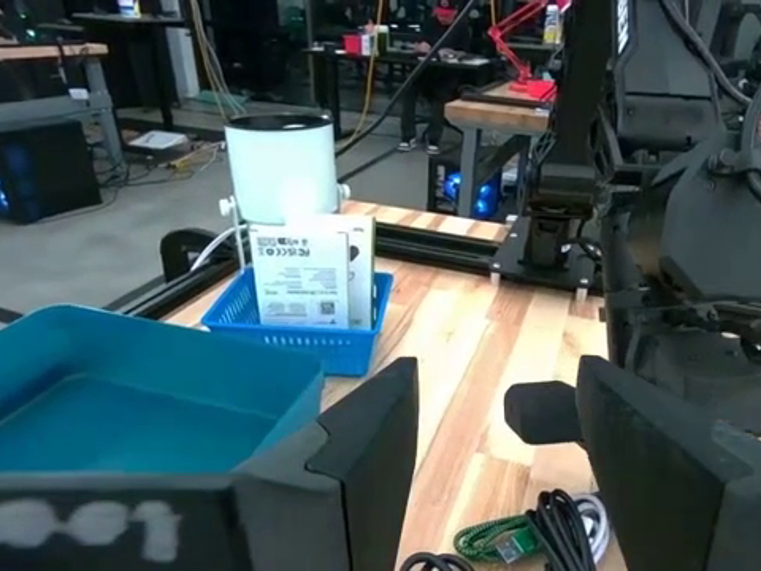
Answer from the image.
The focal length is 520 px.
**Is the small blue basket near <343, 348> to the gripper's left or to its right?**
left

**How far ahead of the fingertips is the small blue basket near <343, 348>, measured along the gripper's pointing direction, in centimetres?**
30.3 cm

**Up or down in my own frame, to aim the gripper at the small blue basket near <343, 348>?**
down

